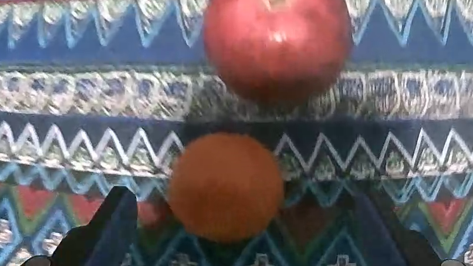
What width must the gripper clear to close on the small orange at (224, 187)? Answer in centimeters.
4.5 centimeters

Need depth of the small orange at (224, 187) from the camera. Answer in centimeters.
13.0 centimeters

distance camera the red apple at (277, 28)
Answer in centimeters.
13.4 centimeters

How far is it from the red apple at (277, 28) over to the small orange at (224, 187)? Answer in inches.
2.4 inches

